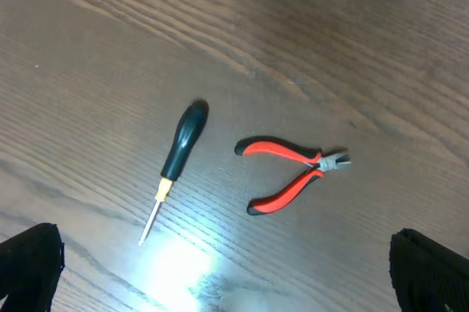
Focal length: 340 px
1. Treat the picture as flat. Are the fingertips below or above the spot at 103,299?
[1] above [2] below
[1] above
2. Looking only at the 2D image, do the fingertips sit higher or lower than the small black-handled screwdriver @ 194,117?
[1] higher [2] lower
[2] lower
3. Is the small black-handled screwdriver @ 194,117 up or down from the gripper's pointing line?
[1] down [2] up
[1] down
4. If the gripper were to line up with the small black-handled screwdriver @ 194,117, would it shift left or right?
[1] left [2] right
[1] left
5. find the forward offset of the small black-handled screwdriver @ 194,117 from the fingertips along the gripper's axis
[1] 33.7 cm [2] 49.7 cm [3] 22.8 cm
[3] 22.8 cm
